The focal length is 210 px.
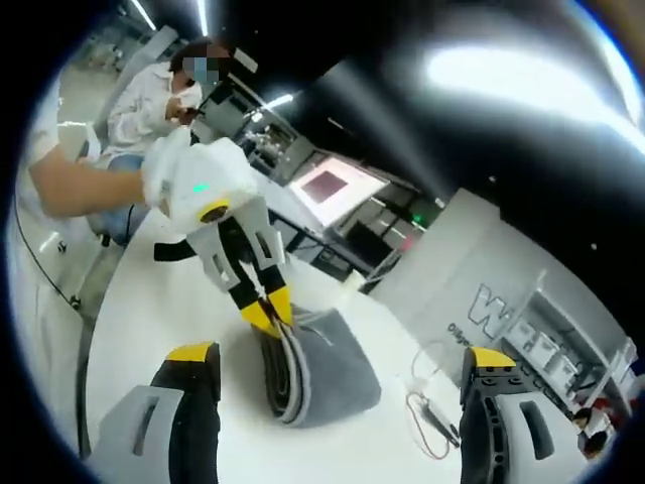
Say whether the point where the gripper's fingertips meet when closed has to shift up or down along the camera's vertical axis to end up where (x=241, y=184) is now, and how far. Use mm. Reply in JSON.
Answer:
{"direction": "up", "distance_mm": 97}

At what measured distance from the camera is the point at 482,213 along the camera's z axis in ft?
7.756

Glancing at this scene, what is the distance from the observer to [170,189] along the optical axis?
0.101 metres

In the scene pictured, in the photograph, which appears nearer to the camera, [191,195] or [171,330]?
[191,195]

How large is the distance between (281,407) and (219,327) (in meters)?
0.127

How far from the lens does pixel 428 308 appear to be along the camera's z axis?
2.508 meters

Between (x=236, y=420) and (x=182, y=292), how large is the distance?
170 millimetres

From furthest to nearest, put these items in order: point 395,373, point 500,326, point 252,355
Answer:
point 500,326 → point 395,373 → point 252,355

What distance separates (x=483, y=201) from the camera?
239.3 centimetres

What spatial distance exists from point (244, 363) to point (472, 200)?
3158 mm

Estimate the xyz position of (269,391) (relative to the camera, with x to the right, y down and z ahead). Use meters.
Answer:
(-0.074, 0.158, 0.193)

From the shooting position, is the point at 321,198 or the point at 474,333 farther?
the point at 474,333

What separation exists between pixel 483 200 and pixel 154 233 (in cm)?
324.3

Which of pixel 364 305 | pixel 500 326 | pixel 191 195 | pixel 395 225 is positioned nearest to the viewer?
pixel 191 195

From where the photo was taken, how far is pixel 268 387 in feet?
0.650

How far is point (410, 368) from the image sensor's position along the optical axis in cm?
60.2

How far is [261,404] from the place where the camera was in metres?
0.177

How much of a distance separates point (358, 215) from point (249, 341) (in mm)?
4285

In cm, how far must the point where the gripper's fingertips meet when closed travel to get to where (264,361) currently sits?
16.8

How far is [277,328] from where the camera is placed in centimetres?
19.4

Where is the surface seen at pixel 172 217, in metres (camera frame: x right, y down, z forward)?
(-0.102, -0.021, 0.105)

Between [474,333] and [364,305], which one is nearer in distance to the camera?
[364,305]

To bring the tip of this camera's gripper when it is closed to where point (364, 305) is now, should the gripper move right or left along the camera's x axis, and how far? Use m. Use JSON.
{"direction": "right", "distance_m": 0.112}

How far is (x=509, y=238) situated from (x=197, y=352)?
3.157m

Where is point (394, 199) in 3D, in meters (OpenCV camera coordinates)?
(1.173, -1.018, 4.057)

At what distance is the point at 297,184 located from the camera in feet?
2.469

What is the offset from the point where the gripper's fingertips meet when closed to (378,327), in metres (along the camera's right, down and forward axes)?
(0.151, 0.235, 0.634)
